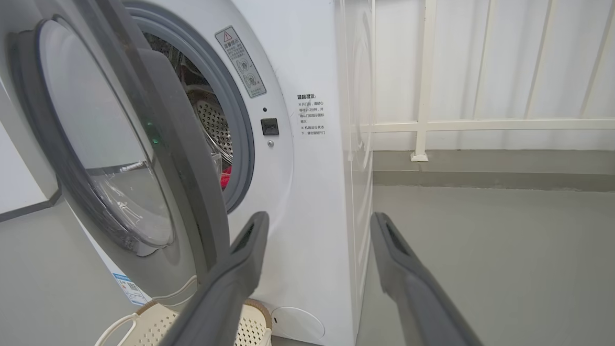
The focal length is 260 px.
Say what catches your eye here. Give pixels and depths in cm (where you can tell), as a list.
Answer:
- white railing [427,94]: 113.3 cm
- grey rubber ring [238,125]

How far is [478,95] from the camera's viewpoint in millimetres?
1117

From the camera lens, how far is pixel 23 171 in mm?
1359

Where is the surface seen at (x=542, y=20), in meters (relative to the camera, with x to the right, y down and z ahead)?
(0.898, -0.585, 0.978)

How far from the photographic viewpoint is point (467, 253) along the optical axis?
0.72m

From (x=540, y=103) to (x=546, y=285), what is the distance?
847mm

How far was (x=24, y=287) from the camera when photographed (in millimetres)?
818

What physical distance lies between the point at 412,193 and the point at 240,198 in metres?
0.87

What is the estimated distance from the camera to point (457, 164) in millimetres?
1136

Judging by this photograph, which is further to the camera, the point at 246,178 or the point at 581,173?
the point at 581,173

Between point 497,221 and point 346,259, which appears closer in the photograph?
point 346,259

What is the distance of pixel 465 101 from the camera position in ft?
3.84

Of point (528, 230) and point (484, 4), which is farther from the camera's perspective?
point (484, 4)

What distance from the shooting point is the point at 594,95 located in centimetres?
93.6

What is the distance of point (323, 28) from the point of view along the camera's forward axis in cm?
27.0

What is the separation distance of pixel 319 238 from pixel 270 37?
26.6cm

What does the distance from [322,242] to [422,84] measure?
1.00 m

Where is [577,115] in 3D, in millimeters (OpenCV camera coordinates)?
(1114, -239, 1024)
